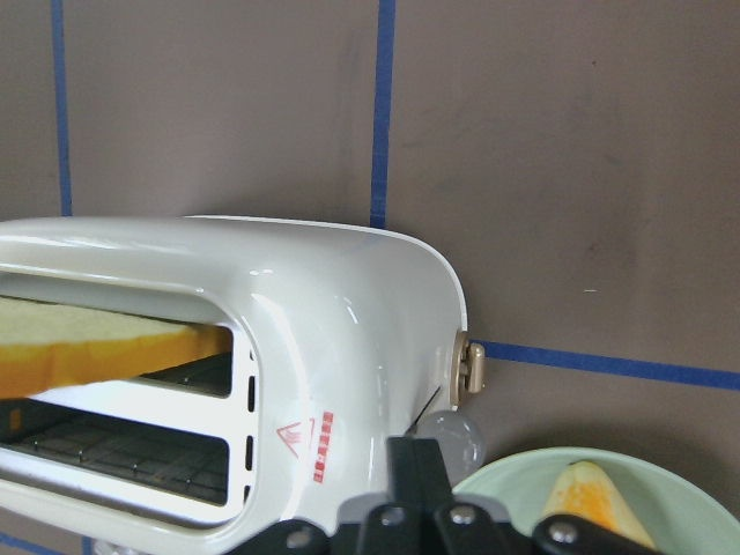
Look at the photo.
**Camera-wise, the spot at [152, 420] or the spot at [670, 419], which is closer?**
the spot at [152, 420]

**quick q: the spot at [660, 206] farther from cam than the spot at [163, 334]? Return a boolean.**
true

**i need the depth for the spot at [692, 367]
Give it in millimeters.**
about 293 millimeters

